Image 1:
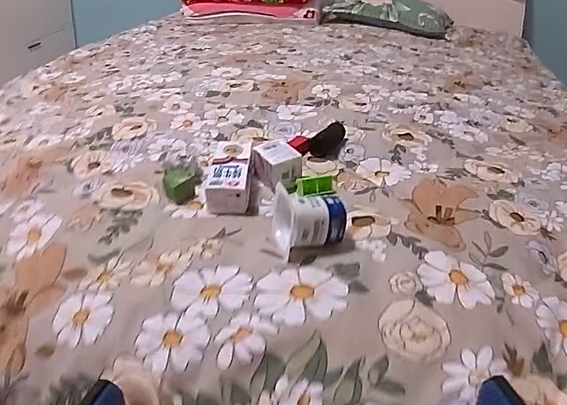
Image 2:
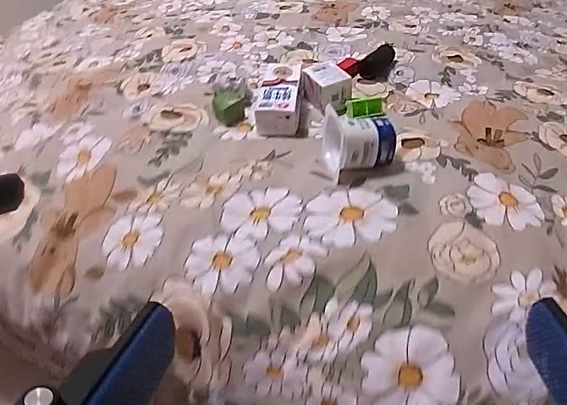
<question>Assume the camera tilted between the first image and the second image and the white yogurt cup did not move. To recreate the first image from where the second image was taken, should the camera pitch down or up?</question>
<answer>up</answer>
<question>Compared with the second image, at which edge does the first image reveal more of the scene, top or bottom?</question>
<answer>top</answer>
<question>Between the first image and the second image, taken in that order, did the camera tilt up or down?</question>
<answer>down</answer>
